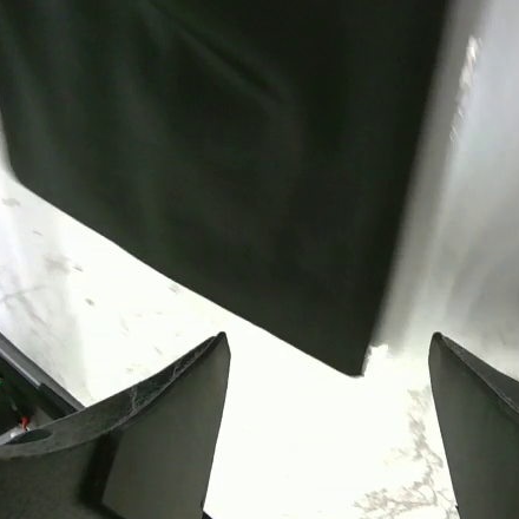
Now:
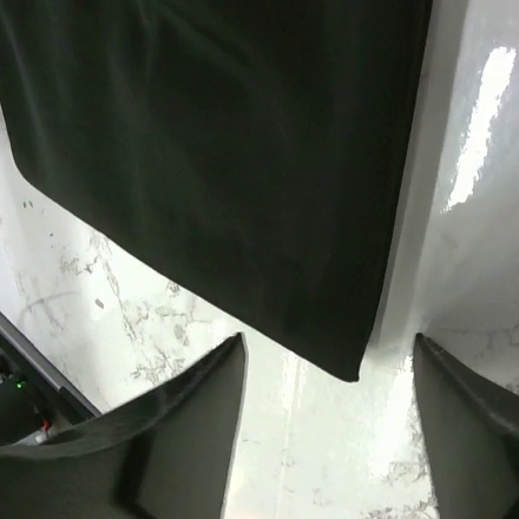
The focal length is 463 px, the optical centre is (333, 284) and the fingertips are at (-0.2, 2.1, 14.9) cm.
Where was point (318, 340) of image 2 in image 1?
[325, 338]
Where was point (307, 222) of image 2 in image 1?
[318, 233]
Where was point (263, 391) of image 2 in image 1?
[265, 383]
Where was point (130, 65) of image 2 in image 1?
[142, 83]
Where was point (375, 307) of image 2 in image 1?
[377, 310]
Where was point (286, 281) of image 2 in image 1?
[295, 285]
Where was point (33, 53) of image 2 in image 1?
[36, 62]
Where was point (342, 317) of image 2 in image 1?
[349, 319]
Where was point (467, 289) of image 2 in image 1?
[465, 296]
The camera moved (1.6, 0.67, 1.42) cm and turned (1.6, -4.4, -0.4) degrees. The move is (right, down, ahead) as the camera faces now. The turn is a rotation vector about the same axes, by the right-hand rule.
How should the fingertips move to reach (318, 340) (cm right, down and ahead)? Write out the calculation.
In image 1: (325, 338)
Lens distortion: small
With the camera's turn undone = (325, 338) rotated by (-1.6, 4.4, 0.4) degrees = (360, 351)
Parallax in x = 360 − 318 = 42 px
Pixels from centre = 360 − 333 = 27 px
Depth = (focal length × move right − pixels from centre × move ahead) ÷ parallax = (463 × 1.6 − 27 × 1.42) ÷ 42 = (740.8 − 38.34) ÷ 42 = 702.46 ÷ 42 = 16.7 cm
Right of the camera = (x − centre x) × depth ÷ focal length = (318 − 333) × 16.7 ÷ 463 = -0.5 cm
Down from the camera = (y − centre y) × depth ÷ focal length = (340 − 284) × 16.7 ÷ 463 = 2.0 cm
Offset = (right, down, depth) − fingertips = (-0.5, 2.0, 16.7) − (-0.2, 2.1, 14.9) = (-0.3, -0.1, 1.8) cm
Between the fingers? maybe
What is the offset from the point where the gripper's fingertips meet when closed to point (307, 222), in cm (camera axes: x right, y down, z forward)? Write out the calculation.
In image 1: (318, 233)
Lens distortion: small
With the camera's turn undone = (318, 233) rotated by (-1.6, 4.4, 0.4) degrees = (354, 246)
Parallax in x = 354 − 307 = 47 px
Pixels from centre = 354 − 333 = 21 px
Depth = (focal length × move right − pixels from centre × move ahead) ÷ parallax = (463 × 1.6 − 21 × 1.42) ÷ 47 = (740.8 − 29.82) ÷ 47 = 710.98 ÷ 47 = 15.1 cm
Right of the camera = (x − centre x) × depth ÷ focal length = (307 − 333) × 15.1 ÷ 463 = -0.8 cm
Down from the camera = (y − centre y) × depth ÷ focal length = (222 − 284) × 15.1 ÷ 463 = -2.0 cm
Offset = (right, down, depth) − fingertips = (-0.8, -2.0, 15.1) − (-0.2, 2.1, 14.9) = (-0.6, -4.1, 0.2) cm
Between the fingers? no
